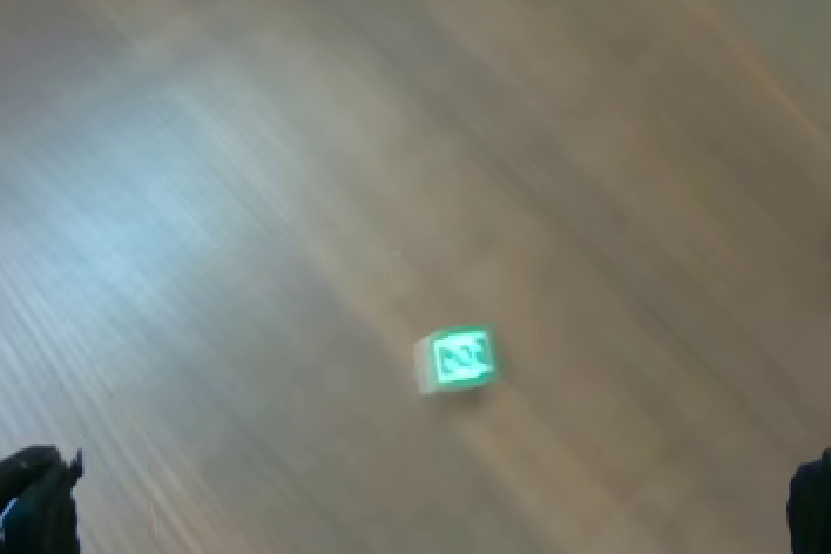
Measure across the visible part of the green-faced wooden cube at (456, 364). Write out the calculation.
True span ≈ 3.3 cm
Edges: (449, 328), (461, 388)
Span in the image = √((461 − 449)² + (388 − 328)²) = 61 px
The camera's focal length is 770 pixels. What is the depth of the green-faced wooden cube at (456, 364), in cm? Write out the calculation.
Distance from the camera = focal length × true span ÷ span in the image = 770 × 3.3 ÷ 61 = 41.7 cm
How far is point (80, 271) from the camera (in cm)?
40.3
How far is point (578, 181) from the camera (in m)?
0.509
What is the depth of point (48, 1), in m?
0.449
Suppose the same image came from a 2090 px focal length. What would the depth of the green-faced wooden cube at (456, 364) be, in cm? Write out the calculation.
Distance from the camera = focal length × true span ÷ span in the image = 2090 × 3.3 ÷ 61 = 113.1 cm
